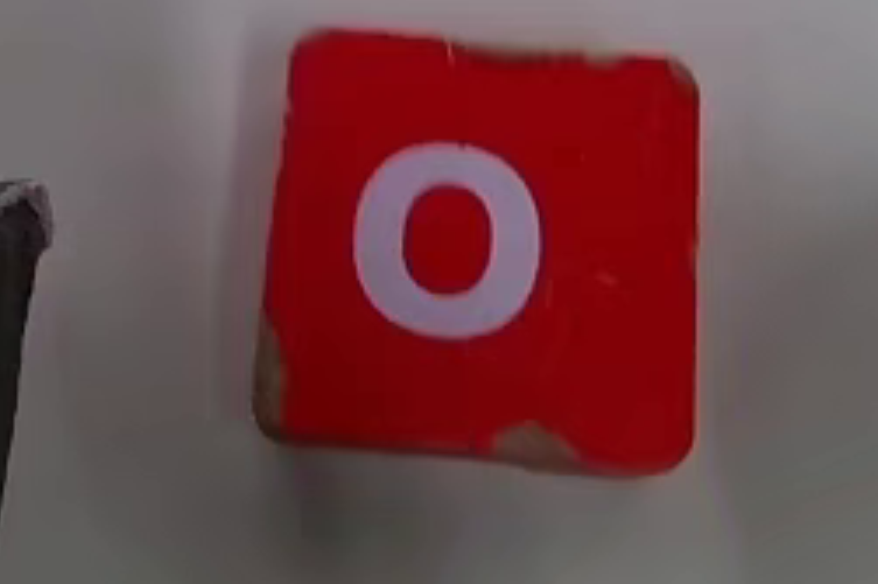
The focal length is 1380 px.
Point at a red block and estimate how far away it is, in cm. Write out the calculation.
Location: (484, 225)
Edges: (274, 234), (692, 271)
Apparent size = sqrt((692 - 274)**2 + (271 - 234)**2) = 420 px
True size ~ 3.2 cm
Distance = focal length * true size / apparent size = 1380 * 3.2 / 420 = 10.5 cm
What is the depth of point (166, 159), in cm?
11.4
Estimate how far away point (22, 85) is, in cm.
11.7
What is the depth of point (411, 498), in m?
0.105
